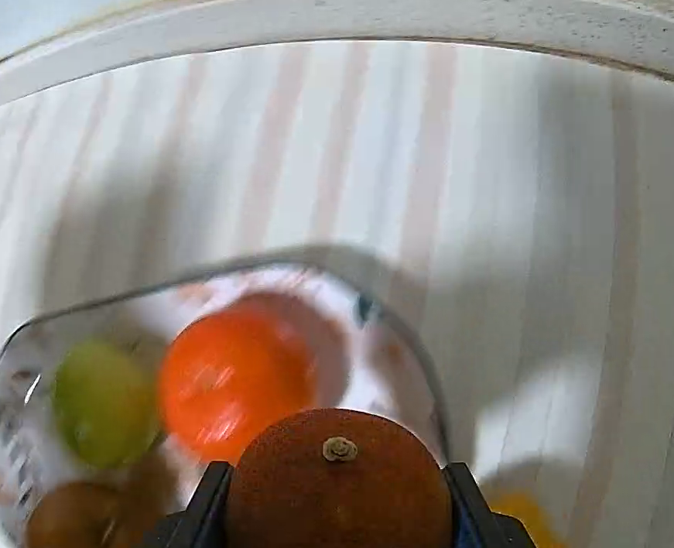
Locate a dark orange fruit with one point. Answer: (338, 526)
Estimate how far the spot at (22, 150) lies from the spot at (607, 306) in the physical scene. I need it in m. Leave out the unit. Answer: 0.381
